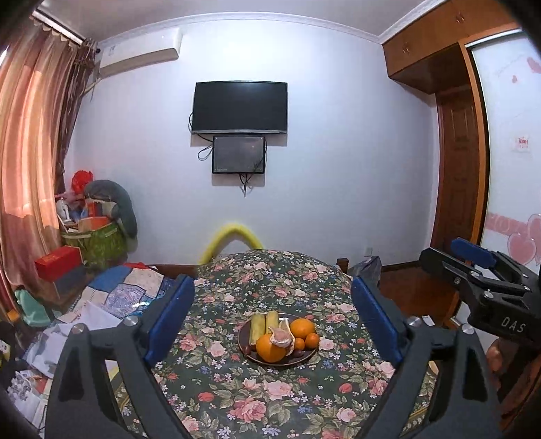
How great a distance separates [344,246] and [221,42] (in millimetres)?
2163

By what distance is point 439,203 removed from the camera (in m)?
1.767

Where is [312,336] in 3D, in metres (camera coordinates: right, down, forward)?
(0.094, 0.265, 0.424)

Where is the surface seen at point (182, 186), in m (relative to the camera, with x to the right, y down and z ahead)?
(-0.699, -0.262, 1.576)

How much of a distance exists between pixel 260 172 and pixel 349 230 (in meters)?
0.951

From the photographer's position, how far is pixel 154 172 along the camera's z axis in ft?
4.981

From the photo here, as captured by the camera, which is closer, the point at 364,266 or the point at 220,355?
the point at 220,355

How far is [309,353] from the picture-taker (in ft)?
1.320

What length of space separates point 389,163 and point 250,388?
2.031 meters

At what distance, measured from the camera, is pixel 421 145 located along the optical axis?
5.724 feet

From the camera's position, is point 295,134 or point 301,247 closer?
point 295,134

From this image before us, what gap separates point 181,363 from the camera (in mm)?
345

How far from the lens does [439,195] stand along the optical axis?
5.778ft

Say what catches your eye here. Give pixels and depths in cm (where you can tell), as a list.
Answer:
- floral tablecloth [238,394]: 29.4 cm
- dark round plate [252,356]: 40.1 cm
- wooden door [457,175]
- green bag [96,243]: 116.0 cm

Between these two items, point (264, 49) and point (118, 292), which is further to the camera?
point (264, 49)

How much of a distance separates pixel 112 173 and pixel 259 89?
4.669 ft

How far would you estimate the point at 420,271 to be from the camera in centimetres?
195.9

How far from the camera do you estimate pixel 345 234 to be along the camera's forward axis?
1844mm
